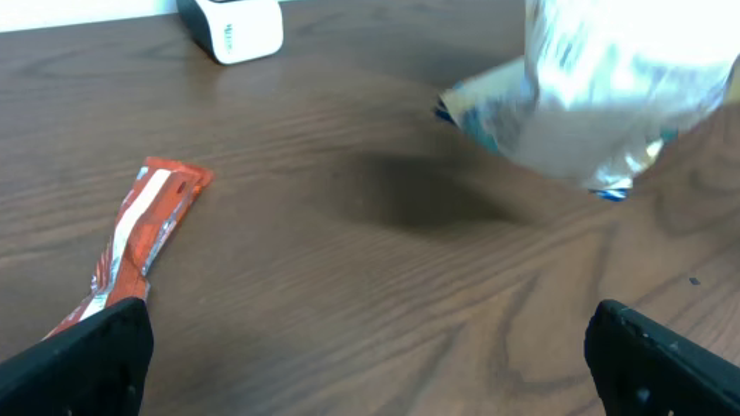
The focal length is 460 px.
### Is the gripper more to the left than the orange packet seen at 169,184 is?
No

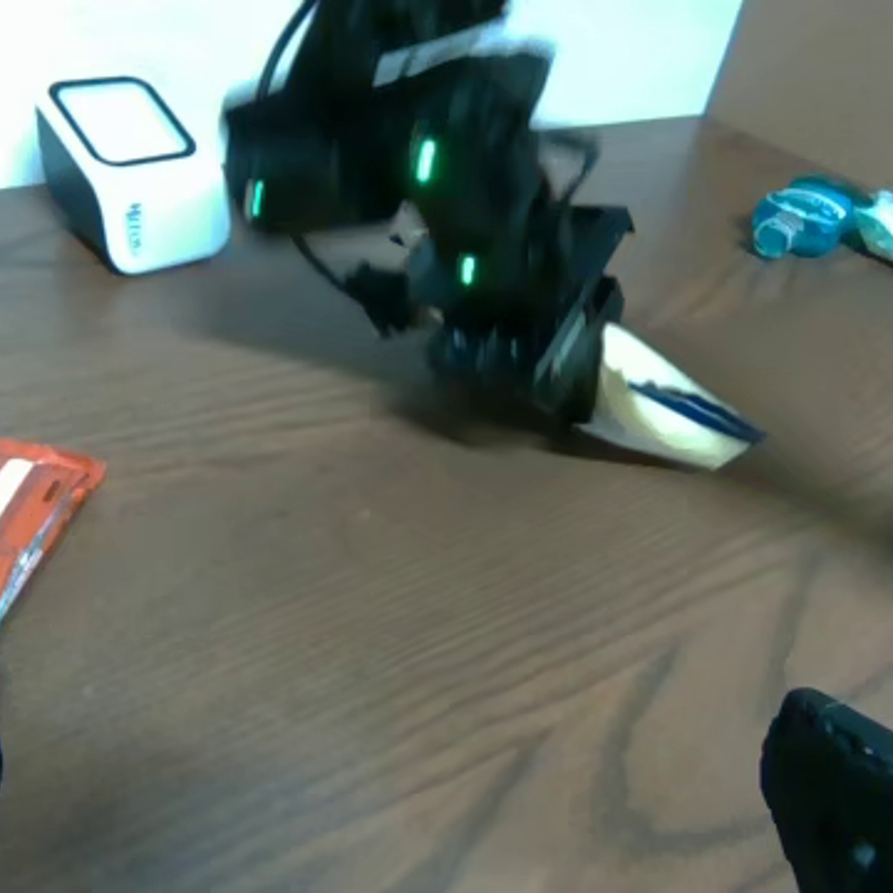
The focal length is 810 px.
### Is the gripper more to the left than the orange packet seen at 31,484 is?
No

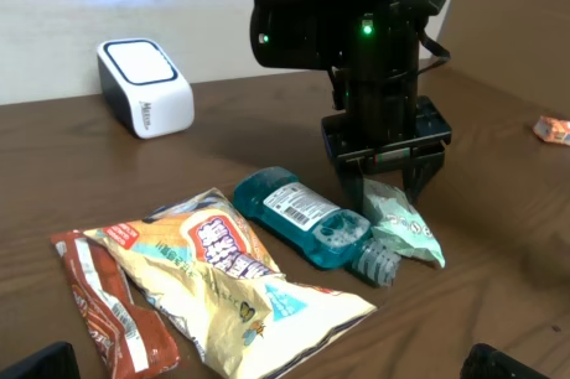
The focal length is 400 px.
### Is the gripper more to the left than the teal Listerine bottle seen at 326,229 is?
Yes

